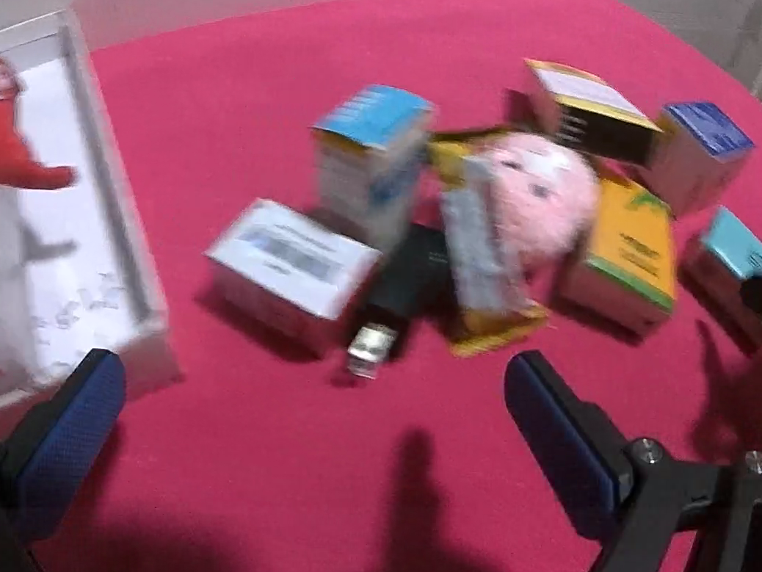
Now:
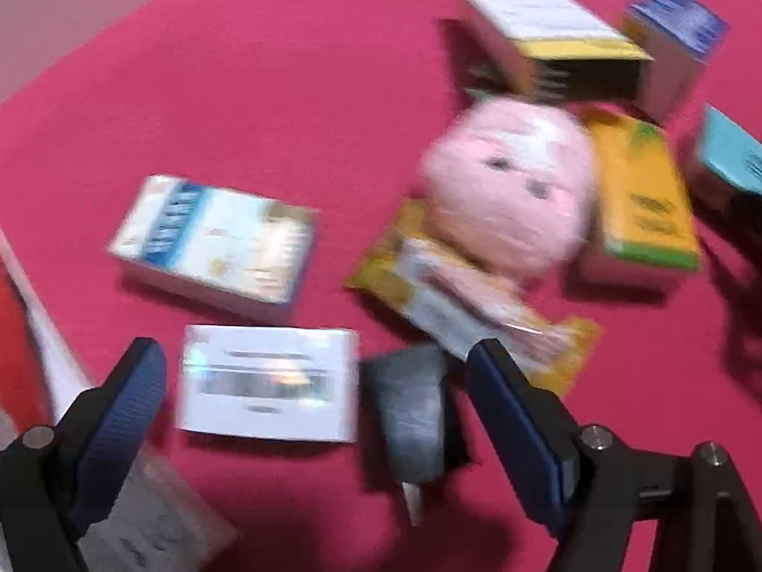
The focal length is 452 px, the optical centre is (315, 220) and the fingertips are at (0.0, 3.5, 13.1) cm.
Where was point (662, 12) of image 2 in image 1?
[693, 117]
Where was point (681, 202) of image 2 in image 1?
[668, 255]
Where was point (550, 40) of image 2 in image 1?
[580, 99]
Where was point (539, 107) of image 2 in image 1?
[560, 146]
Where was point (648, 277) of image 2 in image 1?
[625, 309]
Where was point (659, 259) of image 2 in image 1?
[635, 288]
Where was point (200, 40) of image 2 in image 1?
[310, 45]
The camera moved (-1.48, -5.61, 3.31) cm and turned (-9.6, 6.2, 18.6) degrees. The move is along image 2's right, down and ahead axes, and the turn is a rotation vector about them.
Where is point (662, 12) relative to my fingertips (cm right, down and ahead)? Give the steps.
Match in image 1: (693, 117)
Lens distortion: large, but it has little effect on this depth
Without the rotation = (693, 117) rotated by (9.6, -6.2, -18.6) degrees = (578, -64)
Disparity in x = 578 - 662 = -84 px
Pixels from centre = 578 - 315 = 263 px
Depth = (focal length * move right - pixels from centre * move ahead) / disparity = (452 * (-1.48) - 263 * 3.31) / (-84) = (-668.96 - 870.53) / (-84) = -1539.49 / (-84) = 18.3 cm
Right of the camera: about 20.1 cm
Down from the camera: about -12.0 cm
From the fingertips = (right, down, depth) - fingertips = (20.1, -12.0, 18.3) - (0.0, 3.5, 13.1) = (20.1, -15.5, 5.2) cm
Between the fingers? no
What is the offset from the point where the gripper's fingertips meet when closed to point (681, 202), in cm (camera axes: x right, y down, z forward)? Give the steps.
Match in image 1: (668, 255)
Lens distortion: too large to triangulate
Depth by eye: about 14.9 cm
Right of the camera: about 15.9 cm
Down from the camera: about -0.8 cm
From the fingertips = (right, down, depth) - fingertips = (15.9, -0.8, 14.9) - (0.0, 3.5, 13.1) = (15.9, -4.3, 1.8) cm
Between the fingers? no
